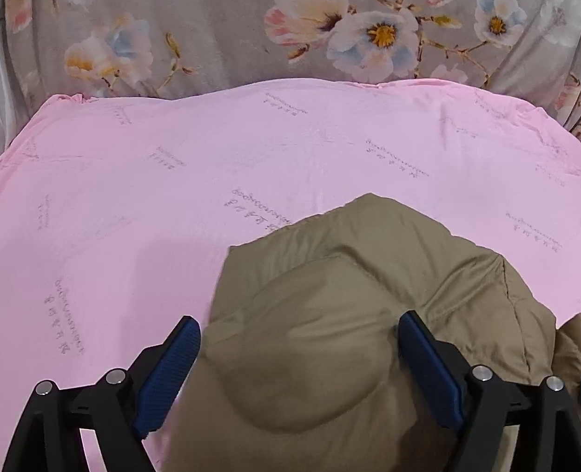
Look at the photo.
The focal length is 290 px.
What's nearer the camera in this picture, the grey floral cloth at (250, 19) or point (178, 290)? Point (178, 290)
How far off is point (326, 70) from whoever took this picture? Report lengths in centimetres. 58.3 centimetres
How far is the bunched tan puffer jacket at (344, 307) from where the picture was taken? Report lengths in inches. 4.4 inches
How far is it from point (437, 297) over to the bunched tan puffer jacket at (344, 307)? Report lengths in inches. 1.9 inches
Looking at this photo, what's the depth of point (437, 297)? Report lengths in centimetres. 11.9 centimetres
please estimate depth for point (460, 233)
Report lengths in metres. 0.275 metres
